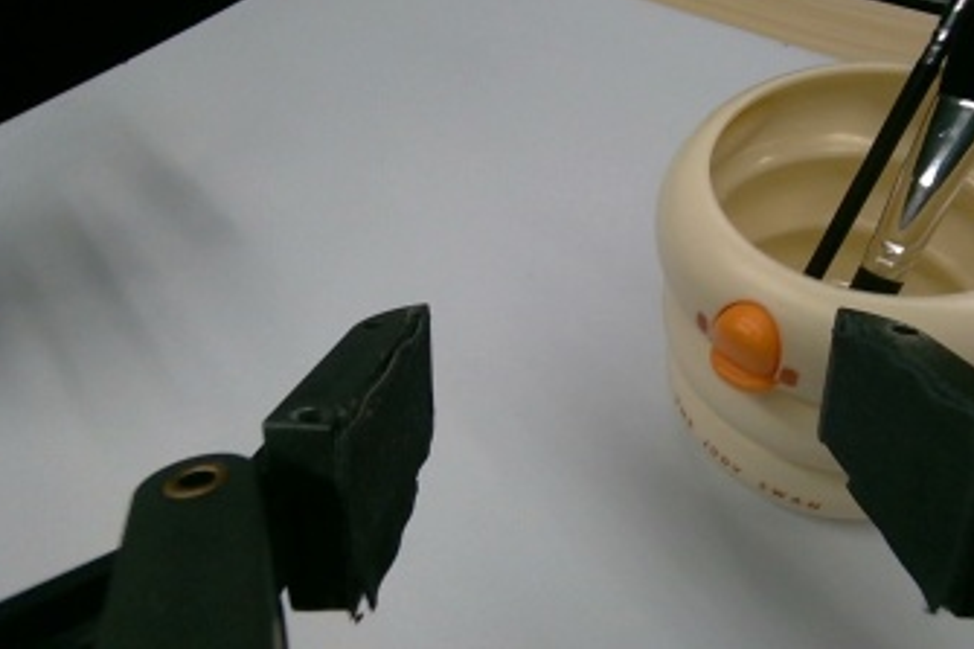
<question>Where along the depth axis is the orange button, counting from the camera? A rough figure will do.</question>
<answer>Around 5 inches</answer>
